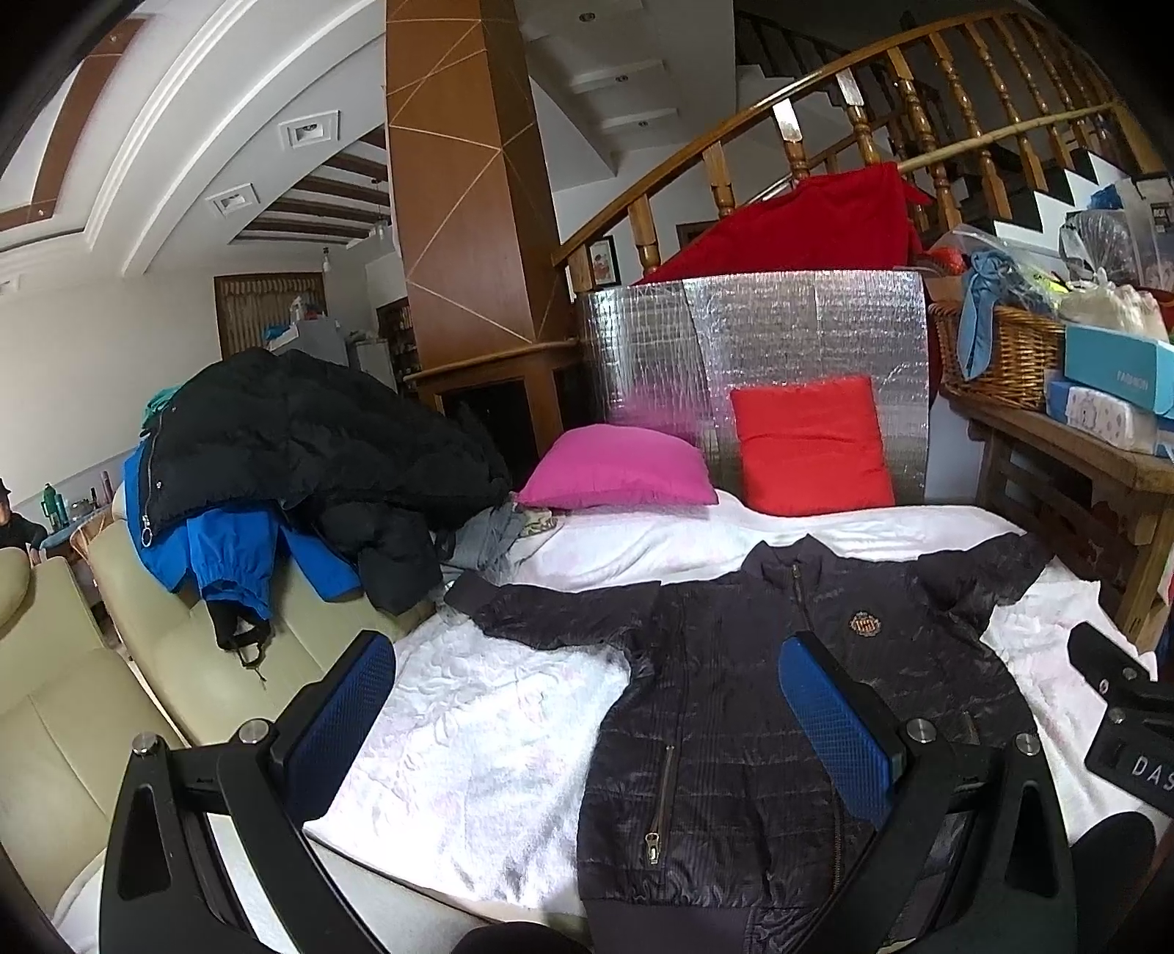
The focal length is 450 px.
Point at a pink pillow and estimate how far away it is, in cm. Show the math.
Position in the image: (596, 465)
Edges: (536, 468), (704, 462)
Apparent span = √((704 − 536)² + (468 − 462)²) = 168 px
Physical span ≈ 36.5 cm
Depth = focal length × physical span ÷ apparent span = 450 × 36.5 ÷ 168 = 97.8 cm
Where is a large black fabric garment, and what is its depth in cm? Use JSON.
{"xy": [715, 829], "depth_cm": 30.7}
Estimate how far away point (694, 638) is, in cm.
57.7
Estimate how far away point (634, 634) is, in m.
0.54
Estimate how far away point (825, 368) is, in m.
1.07
